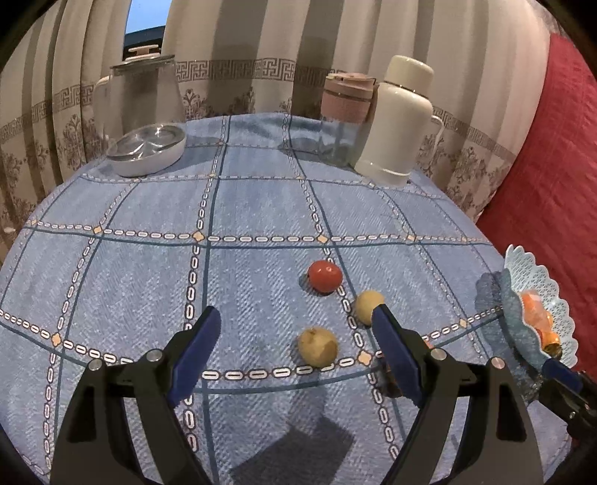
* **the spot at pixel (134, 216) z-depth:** 8.3 in.
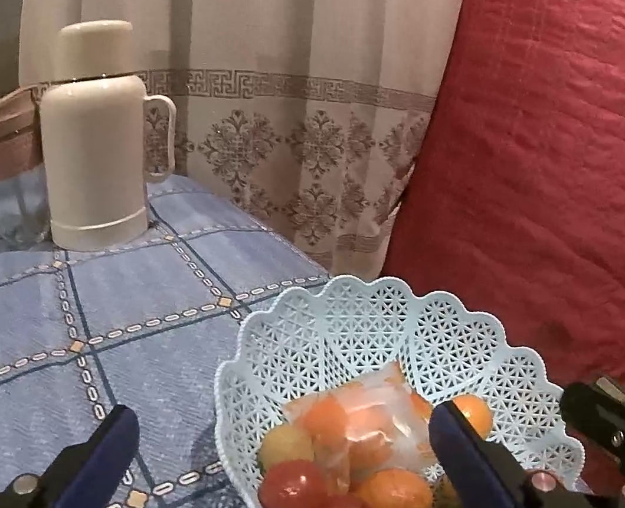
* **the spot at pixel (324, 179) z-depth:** 30.5 in.
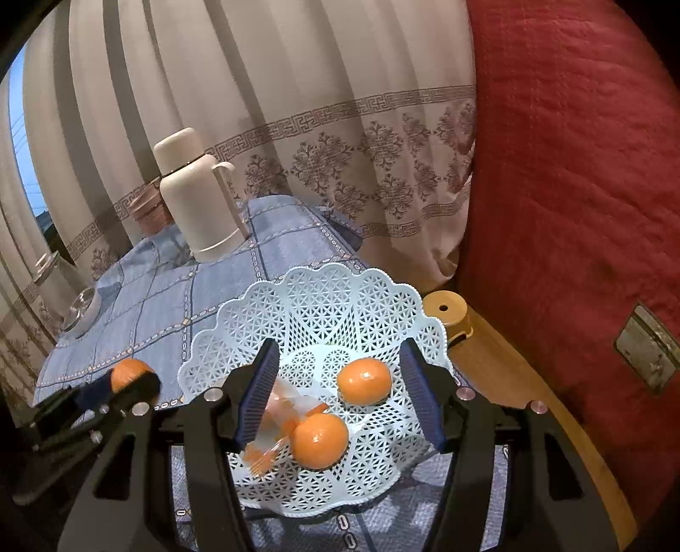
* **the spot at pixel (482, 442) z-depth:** 2.0 in.
